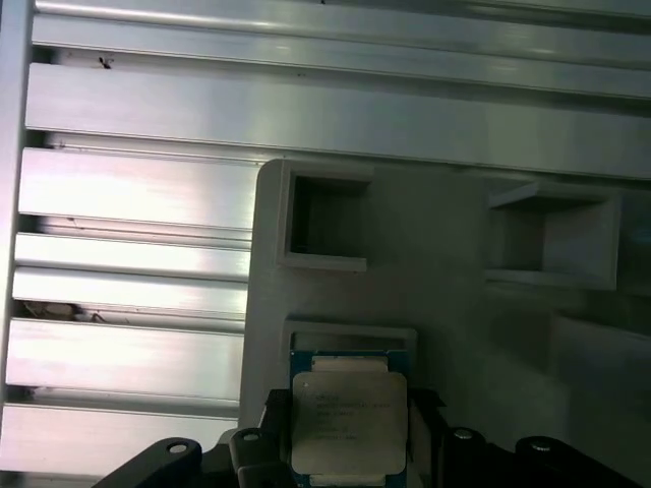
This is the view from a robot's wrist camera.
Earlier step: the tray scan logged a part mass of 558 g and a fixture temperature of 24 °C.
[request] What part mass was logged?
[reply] 558 g
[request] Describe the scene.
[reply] A black gripper holds a computer processor with a silver metal lid over a grey fixture with raised, box-like holders. The fixture sits on a surface of ribbed, shiny metal profiles. Bright light reflects off the metal on the left, while the right side is darker.
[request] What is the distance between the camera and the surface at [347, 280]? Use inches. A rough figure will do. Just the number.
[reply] 7
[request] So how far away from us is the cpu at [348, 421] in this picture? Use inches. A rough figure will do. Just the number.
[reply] 6
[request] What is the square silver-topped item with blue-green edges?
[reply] A computer processor (CPU)
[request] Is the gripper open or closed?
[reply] Closed around an object
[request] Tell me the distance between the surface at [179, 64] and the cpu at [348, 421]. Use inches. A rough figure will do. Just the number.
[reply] 7
